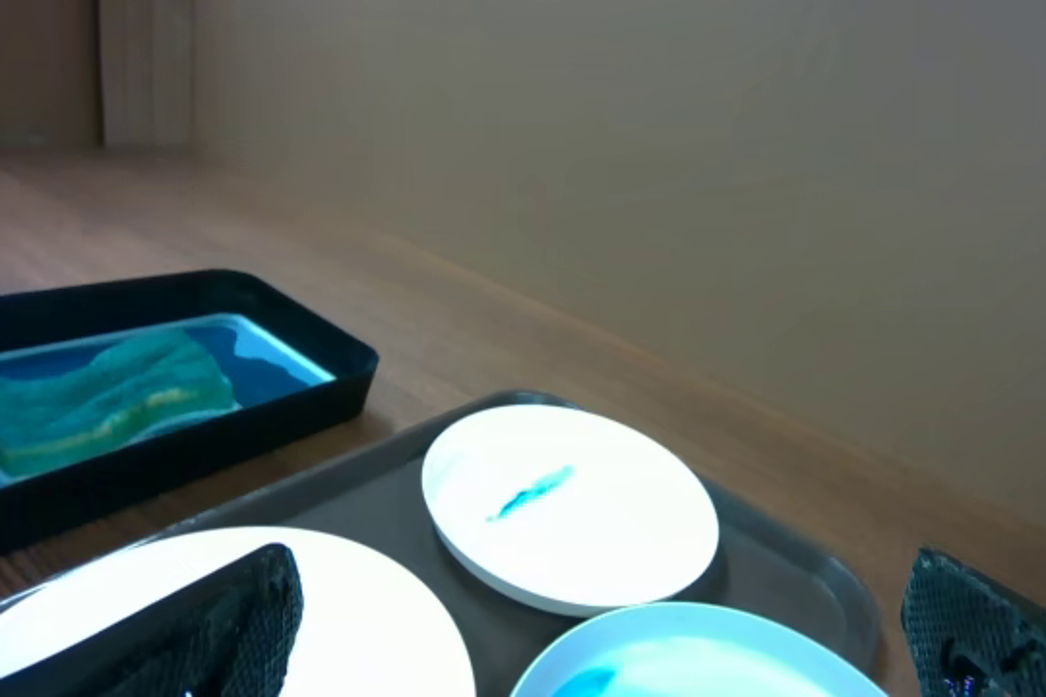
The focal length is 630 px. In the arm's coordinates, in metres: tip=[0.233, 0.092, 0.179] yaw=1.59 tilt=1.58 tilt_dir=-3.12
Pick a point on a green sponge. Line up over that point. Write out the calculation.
Green sponge: pixel (62, 417)
Going straight down, the gripper lands: below the picture
Gap right in the picture ≈ -0.248 m
Gap up in the picture ≈ 0.209 m
Picture right, in the arm's axes = (cos(yaw), sin(yaw)) = (cos(1.59), sin(1.59)) = (-0.019, 1.000)
Picture up, in the arm's axes = (-sin(yaw), cos(yaw)) = (-1.000, -0.019)
Move = gap right · picture right + gap up · picture up = -0.248 · (-0.019, 1.000) + 0.209 · (-1.000, -0.019) = (-0.204, -0.252) m
Target = tip + move = (0.233, 0.092) + (-0.204, -0.252) = (0.029, -0.160) m
Length of the move = √((-0.204)² + (-0.252)²) = 0.324 m
Already lined up (within 0.02 m)? 0.324 ≥ 0.02, so no
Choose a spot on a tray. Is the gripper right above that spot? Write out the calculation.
Tray: pixel (773, 577)
Going straight down, the gripper lands: below the picture
Gap right in the picture ≈ 0.162 m
Gap up in the picture ≈ 0.229 m
Picture right, in the arm's axes = (cos(yaw), sin(yaw)) = (cos(1.59), sin(1.59)) = (-0.019, 1.000)
Picture up, in the arm's axes = (-sin(yaw), cos(yaw)) = (-1.000, -0.019)
Move = gap right · picture right + gap up · picture up = 0.162 · (-0.019, 1.000) + 0.229 · (-1.000, -0.019) = (-0.232, 0.158) m
Target = tip + move = (0.233, 0.092) + (-0.232, 0.158) = (0.001, 0.250) m
Length of the move = √((-0.232)² + 0.158²) = 0.281 m
Lined up (within 0.02 m)? 0.281 ≥ 0.02, so no
